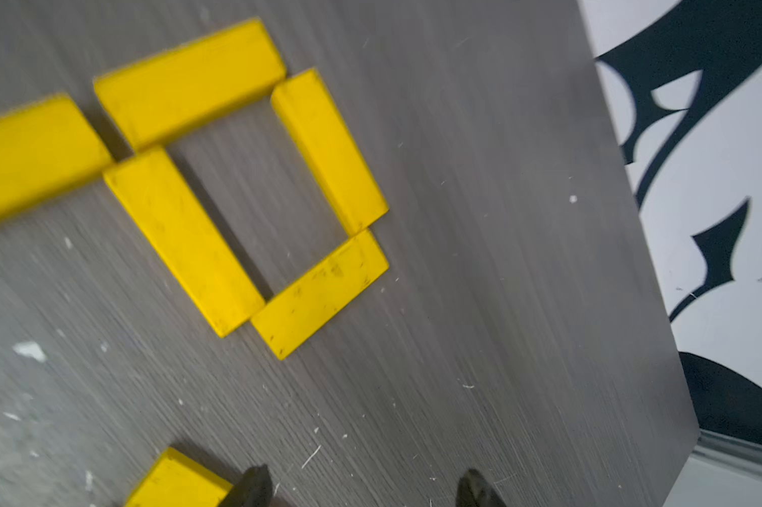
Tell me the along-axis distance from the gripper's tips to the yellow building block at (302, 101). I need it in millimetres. approximately 161 millimetres
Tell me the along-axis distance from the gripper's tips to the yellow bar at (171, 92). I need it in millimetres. approximately 131 millimetres
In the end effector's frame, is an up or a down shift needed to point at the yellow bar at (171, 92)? up
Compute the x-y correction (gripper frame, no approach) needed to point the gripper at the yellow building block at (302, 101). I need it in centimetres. left: 4.7 centimetres; up: 9.2 centimetres
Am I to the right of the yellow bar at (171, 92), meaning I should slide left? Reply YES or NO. YES
